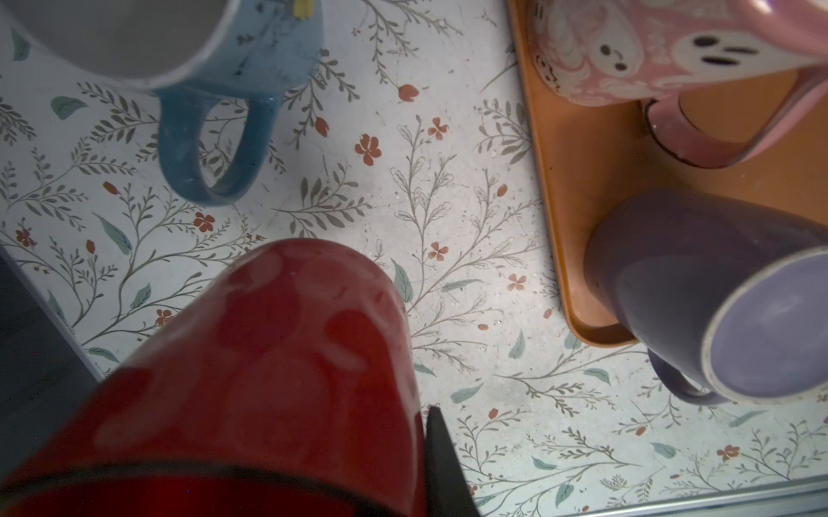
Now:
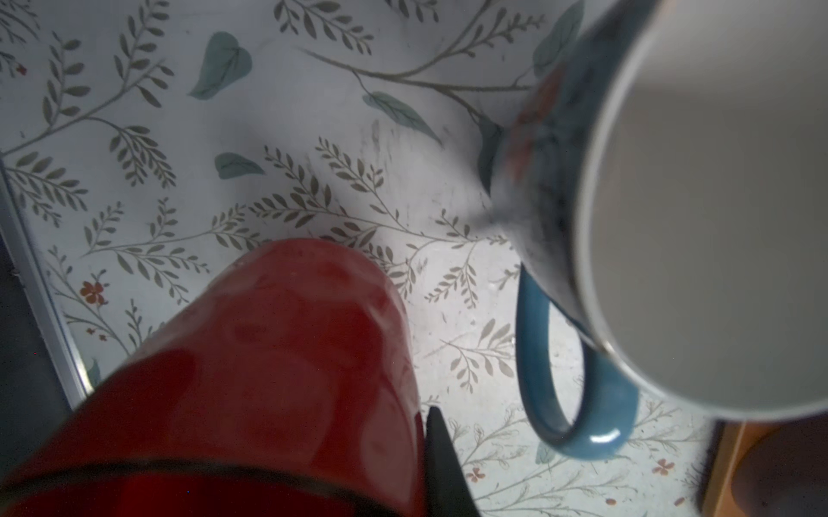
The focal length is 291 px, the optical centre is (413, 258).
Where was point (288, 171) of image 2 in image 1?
[101, 98]
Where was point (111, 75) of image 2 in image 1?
out of view
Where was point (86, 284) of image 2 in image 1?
[17, 233]
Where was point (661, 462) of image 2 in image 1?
[512, 277]
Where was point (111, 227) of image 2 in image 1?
[12, 183]
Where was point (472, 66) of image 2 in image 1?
out of view
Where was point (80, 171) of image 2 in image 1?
out of view
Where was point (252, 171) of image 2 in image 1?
[78, 106]
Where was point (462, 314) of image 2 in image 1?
[277, 180]
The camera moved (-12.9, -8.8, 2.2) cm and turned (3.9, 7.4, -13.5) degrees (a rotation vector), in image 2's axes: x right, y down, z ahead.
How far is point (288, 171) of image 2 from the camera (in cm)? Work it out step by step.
In image 1: (101, 98)
Lens distortion: small, but non-square pixels can throw off triangulation
Depth ≈ 14.0 cm
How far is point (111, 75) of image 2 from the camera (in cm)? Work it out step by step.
In image 1: out of view, so can't triangulate
Depth ≈ 12.7 cm
